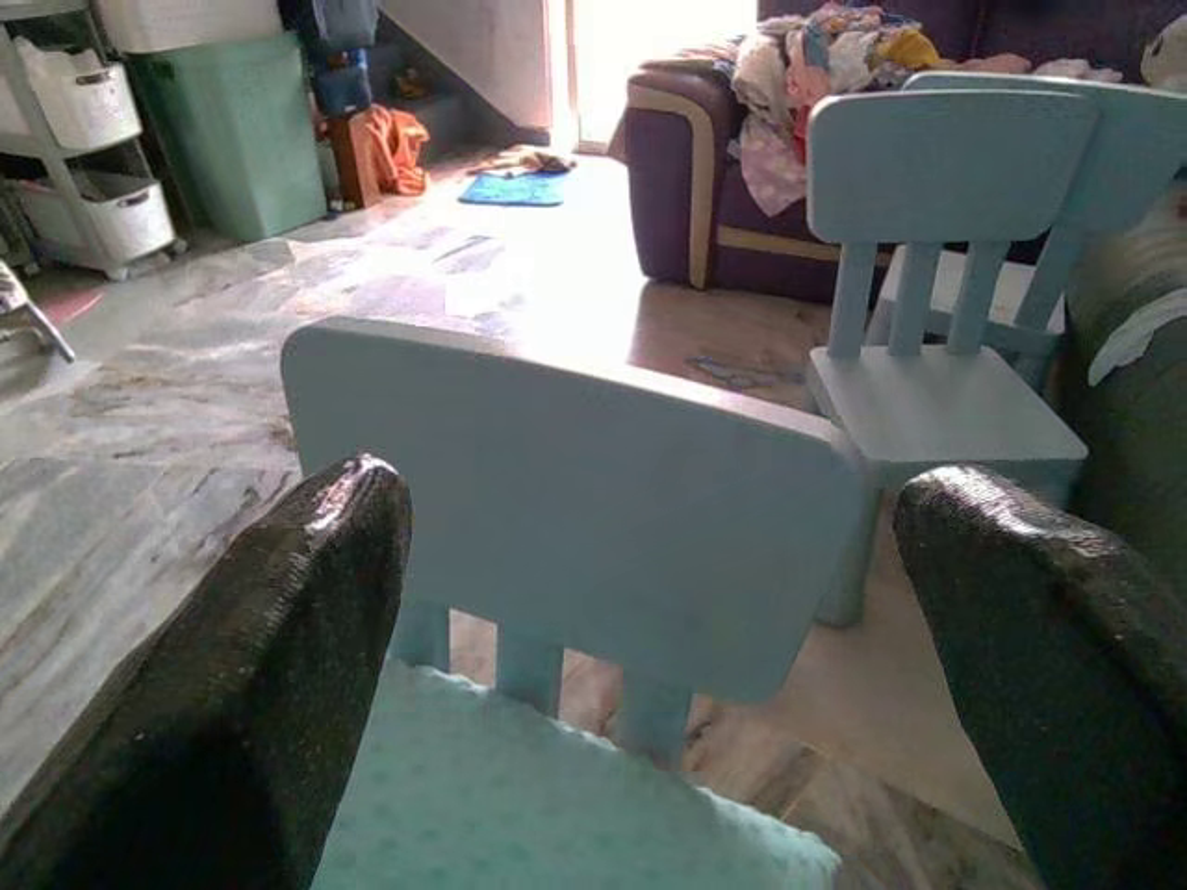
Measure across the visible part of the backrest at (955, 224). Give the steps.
Physical span ≈ 34.9 cm
Opposite edges: (809, 224), (1048, 224)
Span in pixels = 1048 - 809 = 239 px
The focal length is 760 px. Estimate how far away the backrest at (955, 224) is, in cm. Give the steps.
Distance = focal length * physical span / span in pixels = 760 * 34.9 / 239 = 111.0 cm
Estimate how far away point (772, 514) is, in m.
0.408
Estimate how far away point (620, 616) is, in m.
0.479
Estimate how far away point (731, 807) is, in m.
0.448
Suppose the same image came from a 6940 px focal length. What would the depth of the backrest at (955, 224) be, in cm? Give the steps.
Distance = focal length * physical span / span in pixels = 6940 * 34.9 / 239 = 1013.4 cm
